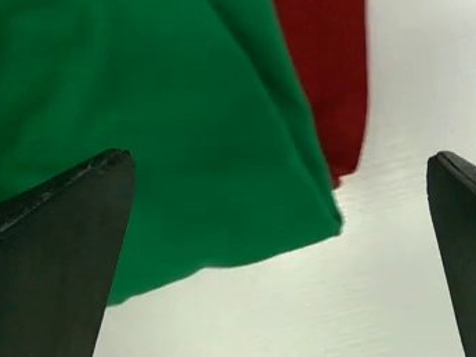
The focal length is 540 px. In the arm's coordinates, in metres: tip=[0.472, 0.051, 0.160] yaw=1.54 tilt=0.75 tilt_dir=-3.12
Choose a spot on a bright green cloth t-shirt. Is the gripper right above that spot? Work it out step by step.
Bright green cloth t-shirt: at (62, 4)
Where the gripper would land: (294, 113)
Gap right in the picture ~ -0.082 m
Gap up in the picture ~ 0.044 m
Picture right, in the arm's axes = (cos(yaw), sin(yaw)) = (cos(1.54), sin(1.54)) = (0.031, 1.000)
Picture up, in the arm's axes = (-sin(yaw), cos(yaw)) = (-1.000, 0.031)
Move = gap right * picture right + gap up * picture up = -0.082 * (0.031, 1.000) + 0.044 * (-1.000, 0.031) = (-0.047, -0.081) m
Goal = tip + move = (0.472, 0.051) + (-0.047, -0.081) = (0.425, -0.030) m
Distance to move = sqrt((-0.047)**2 + (-0.081)**2) = 0.094 m
Lined up (within 0.02 m)? 0.094 >= 0.02, so no
